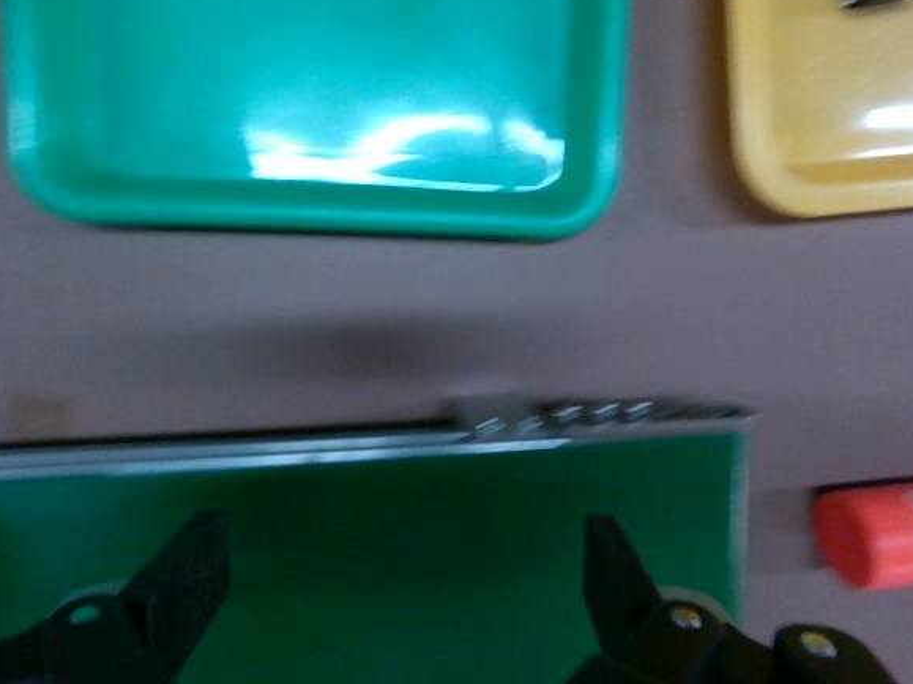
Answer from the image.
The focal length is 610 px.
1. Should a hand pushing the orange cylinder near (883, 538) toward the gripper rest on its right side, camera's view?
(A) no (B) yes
B
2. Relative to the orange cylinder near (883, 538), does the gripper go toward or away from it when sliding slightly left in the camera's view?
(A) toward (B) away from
B
